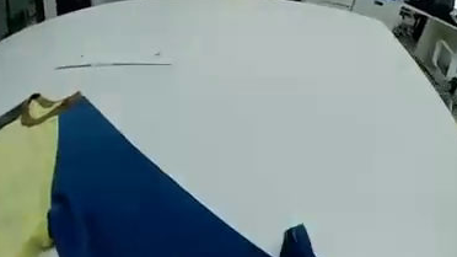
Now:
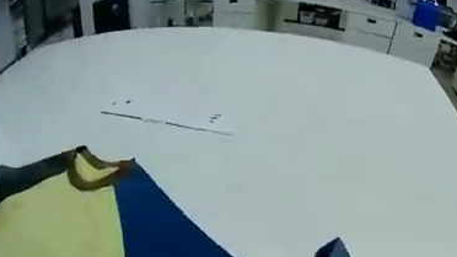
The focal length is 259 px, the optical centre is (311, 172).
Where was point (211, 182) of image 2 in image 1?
[146, 101]
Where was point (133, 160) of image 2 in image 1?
[78, 93]
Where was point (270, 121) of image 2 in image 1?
[211, 54]
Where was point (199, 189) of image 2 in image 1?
[134, 107]
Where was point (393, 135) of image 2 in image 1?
[335, 63]
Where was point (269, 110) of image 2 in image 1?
[211, 46]
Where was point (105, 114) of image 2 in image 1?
[59, 69]
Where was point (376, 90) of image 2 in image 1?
[323, 33]
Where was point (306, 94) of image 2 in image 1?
[250, 34]
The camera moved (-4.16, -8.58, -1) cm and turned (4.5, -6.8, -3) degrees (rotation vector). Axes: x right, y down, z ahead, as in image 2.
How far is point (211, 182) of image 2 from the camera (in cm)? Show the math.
In image 1: (146, 101)
Lens distortion: too large to triangulate
Depth by eye ≈ 29.4 cm
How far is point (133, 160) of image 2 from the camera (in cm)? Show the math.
In image 1: (78, 93)
Lens distortion: too large to triangulate
Depth by eye ≈ 28.7 cm
